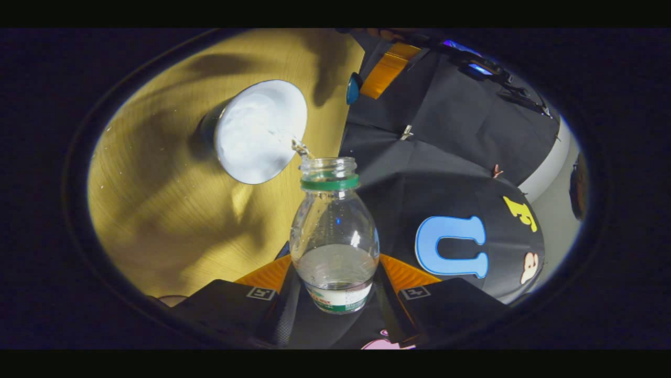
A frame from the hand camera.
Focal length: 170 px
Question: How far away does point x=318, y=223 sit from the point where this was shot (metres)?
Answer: 0.089 metres

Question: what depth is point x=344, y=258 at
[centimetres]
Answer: 9.0 centimetres

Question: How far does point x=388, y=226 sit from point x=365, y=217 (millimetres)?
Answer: 473 millimetres

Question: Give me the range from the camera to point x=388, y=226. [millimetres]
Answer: 528 millimetres

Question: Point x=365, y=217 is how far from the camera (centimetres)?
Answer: 9.5 centimetres

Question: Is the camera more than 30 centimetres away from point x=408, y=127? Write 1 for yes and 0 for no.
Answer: 1

